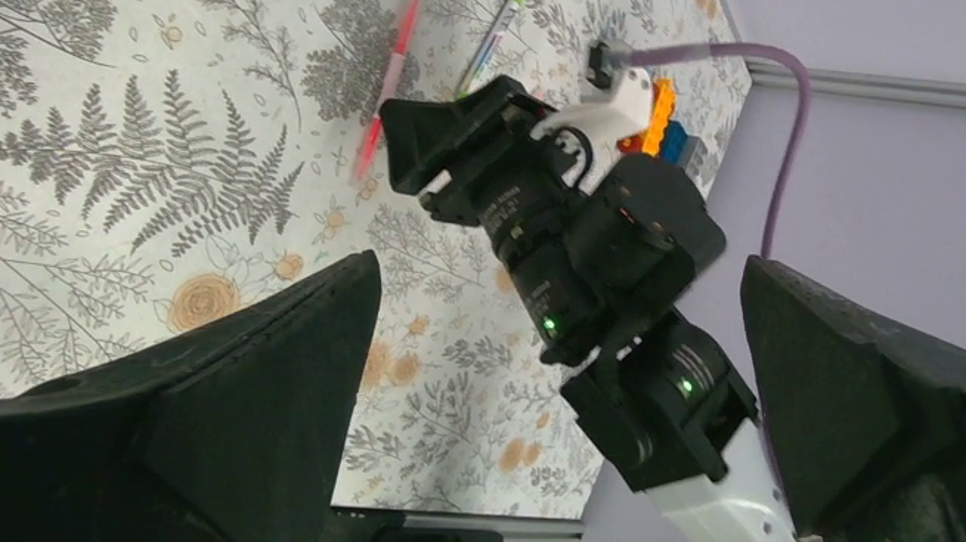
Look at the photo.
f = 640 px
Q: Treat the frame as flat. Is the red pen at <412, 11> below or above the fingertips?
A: above
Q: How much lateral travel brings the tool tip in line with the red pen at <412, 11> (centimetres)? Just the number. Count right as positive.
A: -11.2
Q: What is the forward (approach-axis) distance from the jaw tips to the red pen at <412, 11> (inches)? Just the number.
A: 12.4
